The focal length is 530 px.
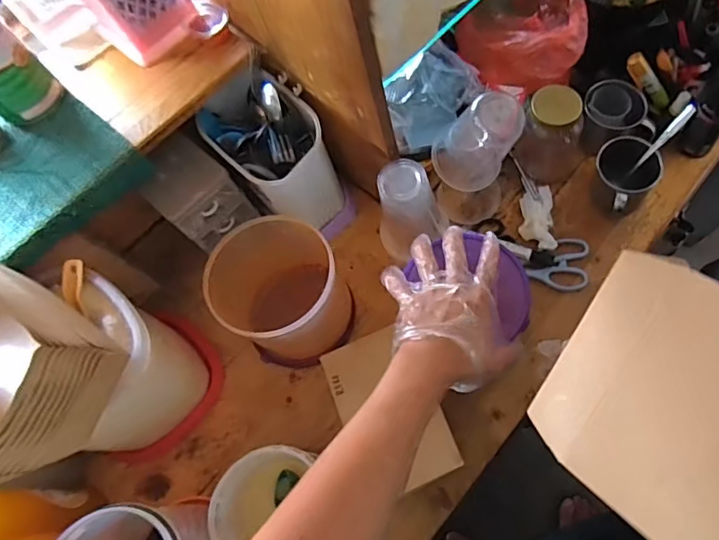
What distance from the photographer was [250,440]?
700 mm

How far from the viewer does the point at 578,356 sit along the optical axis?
1.345 feet

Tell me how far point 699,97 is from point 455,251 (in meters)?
0.456

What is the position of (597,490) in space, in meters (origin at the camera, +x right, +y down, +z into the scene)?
(0.182, 0.167, 0.377)

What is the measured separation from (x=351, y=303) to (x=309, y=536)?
400 millimetres

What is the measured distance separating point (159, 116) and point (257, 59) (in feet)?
0.417

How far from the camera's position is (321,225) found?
761mm

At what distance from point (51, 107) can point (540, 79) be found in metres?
0.598

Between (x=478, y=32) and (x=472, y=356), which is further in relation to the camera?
(x=478, y=32)

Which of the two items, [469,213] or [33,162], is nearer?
[33,162]

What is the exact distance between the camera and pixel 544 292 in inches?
26.98

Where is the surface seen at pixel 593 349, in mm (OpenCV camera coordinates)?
(190, 64, 402)

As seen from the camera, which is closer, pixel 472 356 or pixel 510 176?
pixel 472 356

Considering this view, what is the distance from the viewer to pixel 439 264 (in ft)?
1.862

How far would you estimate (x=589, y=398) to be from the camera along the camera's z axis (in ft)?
1.296

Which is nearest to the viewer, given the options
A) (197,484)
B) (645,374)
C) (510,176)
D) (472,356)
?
(645,374)

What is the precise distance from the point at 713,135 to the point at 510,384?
0.471m

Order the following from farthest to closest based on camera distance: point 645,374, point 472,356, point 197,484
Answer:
point 197,484
point 472,356
point 645,374

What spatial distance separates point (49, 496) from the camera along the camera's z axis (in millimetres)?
629

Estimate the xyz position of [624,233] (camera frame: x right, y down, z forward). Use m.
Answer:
(0.377, -0.052, 0.698)

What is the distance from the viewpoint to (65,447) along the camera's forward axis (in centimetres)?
49.5

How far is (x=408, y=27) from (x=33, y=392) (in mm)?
426

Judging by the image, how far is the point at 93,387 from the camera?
48.3cm
